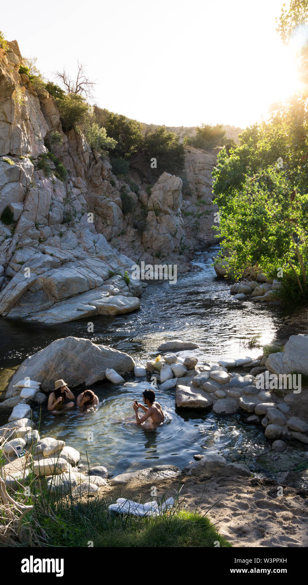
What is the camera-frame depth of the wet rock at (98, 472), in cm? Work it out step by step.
Edge pixels: (88, 471), (107, 475)
Physical span across the view ≈ 33.9 cm
Span in the image = √((107 − 88)² + (475 − 471)²) = 19 px
Focal length ≈ 370 px
Distance = focal length × physical span / span in the image = 370 × 33.9 / 19 = 660.2 cm
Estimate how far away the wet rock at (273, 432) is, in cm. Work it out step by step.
Edge pixels: (264, 431), (283, 431)
Physical span across the view ≈ 37.5 cm
Span in the image = 283 − 264 = 19 px
Distance = focal length × physical span / span in the image = 370 × 37.5 / 19 = 730.3 cm
